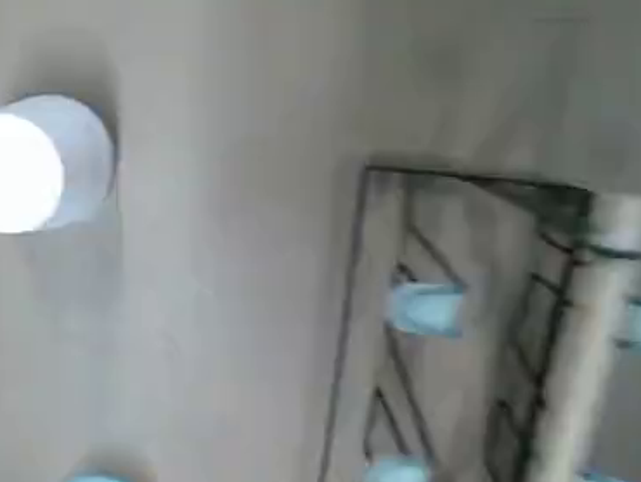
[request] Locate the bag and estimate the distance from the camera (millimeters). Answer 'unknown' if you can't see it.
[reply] unknown
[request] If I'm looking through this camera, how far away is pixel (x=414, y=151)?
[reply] approximately 415 mm
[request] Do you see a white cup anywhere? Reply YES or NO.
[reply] YES
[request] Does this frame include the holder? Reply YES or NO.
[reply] YES
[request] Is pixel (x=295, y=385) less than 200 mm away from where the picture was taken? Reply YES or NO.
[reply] NO
